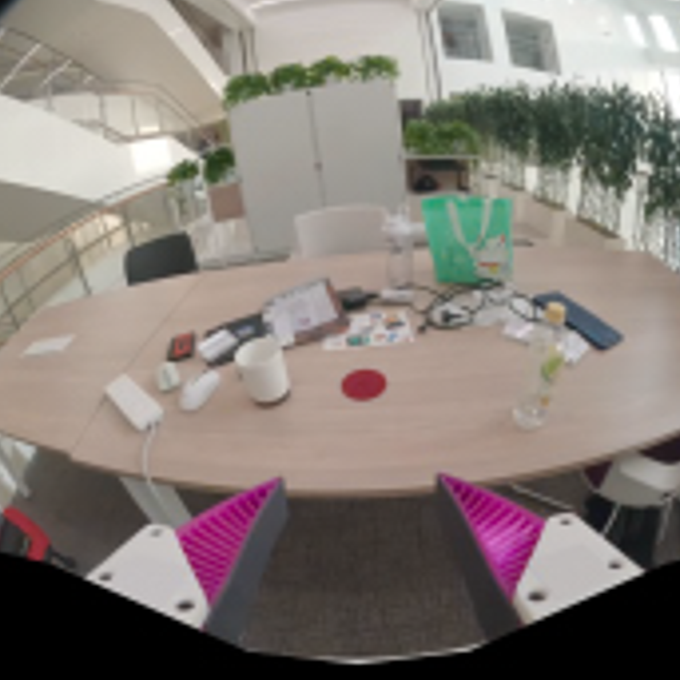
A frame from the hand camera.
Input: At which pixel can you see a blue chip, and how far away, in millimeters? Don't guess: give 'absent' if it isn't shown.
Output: absent
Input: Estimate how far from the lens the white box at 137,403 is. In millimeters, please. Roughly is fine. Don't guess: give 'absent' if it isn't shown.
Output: Roughly 668 mm.
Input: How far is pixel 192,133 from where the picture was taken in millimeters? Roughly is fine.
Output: Roughly 5316 mm.
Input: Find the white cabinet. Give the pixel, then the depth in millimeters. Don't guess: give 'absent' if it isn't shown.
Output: 320,157, 2914 mm
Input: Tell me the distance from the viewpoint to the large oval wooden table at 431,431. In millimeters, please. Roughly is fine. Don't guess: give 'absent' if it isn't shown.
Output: Roughly 558 mm.
